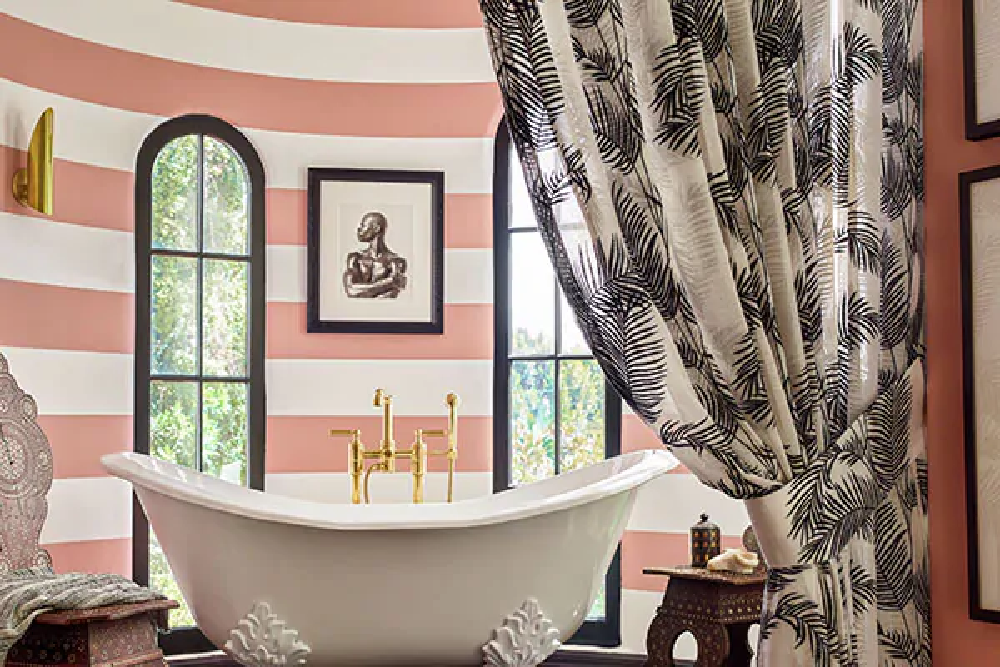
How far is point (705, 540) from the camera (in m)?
3.82
